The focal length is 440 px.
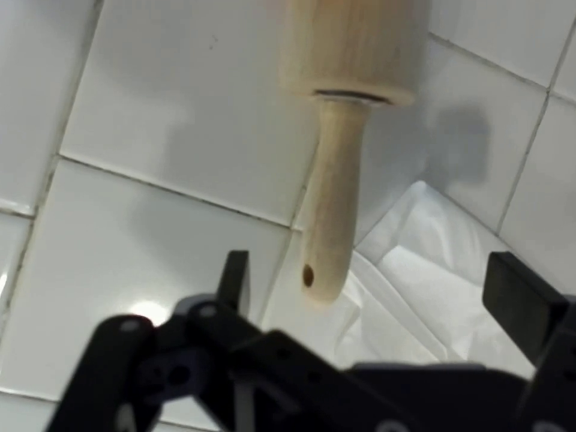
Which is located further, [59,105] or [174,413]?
[174,413]

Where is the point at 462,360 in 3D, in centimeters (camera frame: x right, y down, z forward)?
(9.7, 8.1, 24.6)

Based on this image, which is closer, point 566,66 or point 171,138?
point 171,138

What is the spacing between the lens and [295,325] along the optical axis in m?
0.226

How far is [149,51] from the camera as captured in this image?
193 millimetres

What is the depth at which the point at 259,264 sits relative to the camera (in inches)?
8.57

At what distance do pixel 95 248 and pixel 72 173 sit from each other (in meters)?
0.035

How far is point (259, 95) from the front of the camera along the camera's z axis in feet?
0.674

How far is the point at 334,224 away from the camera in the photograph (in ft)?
0.632

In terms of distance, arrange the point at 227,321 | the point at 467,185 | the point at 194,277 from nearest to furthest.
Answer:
1. the point at 227,321
2. the point at 194,277
3. the point at 467,185

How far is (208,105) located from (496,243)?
16.2 centimetres

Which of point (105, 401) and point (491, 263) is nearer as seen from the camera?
point (105, 401)

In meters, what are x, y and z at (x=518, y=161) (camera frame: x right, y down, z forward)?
(0.125, -0.030, 0.239)

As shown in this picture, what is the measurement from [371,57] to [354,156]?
0.139ft

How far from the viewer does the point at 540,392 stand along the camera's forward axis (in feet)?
0.255

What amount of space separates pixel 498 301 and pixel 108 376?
12.6cm

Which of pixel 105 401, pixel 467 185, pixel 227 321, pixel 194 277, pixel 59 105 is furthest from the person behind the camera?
pixel 467 185

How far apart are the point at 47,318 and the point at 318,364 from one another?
0.534ft

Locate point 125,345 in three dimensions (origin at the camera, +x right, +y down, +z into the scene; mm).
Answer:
(-37, 29, 100)

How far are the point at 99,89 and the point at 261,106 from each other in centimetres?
7.1

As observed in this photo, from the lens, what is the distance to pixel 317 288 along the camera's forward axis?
0.643 ft

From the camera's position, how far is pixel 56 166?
0.192 meters

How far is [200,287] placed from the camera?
0.700 ft
